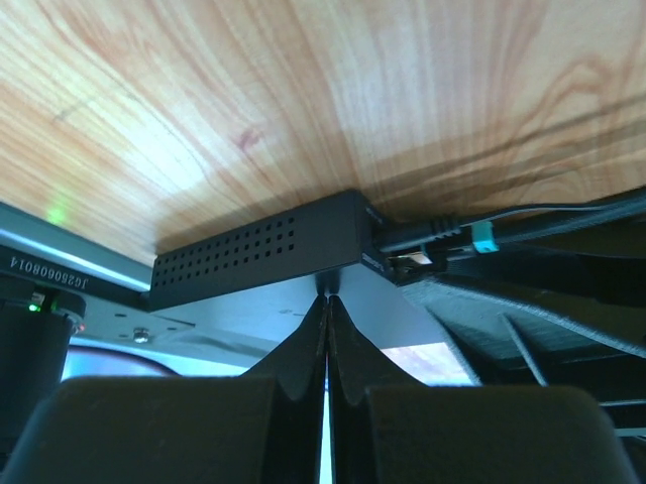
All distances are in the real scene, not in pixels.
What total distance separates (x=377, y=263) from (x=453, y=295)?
28 mm

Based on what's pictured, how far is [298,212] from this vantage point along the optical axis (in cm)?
13.6

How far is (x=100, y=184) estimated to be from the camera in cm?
11.9

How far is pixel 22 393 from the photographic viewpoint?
151mm

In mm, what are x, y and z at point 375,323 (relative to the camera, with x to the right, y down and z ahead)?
(22, 37, 187)

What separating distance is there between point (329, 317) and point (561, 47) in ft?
0.282

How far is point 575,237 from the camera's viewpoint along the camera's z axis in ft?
0.462

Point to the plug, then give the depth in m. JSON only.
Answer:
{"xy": [485, 239], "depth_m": 0.129}

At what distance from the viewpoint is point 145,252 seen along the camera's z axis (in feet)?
0.551

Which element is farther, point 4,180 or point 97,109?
point 4,180

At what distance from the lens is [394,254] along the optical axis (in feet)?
0.457

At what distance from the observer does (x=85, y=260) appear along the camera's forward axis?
0.171 meters

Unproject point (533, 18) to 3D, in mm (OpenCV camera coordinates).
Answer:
(39, -44, 75)

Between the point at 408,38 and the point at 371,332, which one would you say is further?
the point at 371,332

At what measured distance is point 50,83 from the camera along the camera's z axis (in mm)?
83

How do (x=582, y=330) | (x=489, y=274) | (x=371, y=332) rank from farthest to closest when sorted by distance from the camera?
(x=371, y=332)
(x=489, y=274)
(x=582, y=330)

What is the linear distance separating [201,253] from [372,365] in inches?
3.96

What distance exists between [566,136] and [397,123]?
0.050 meters
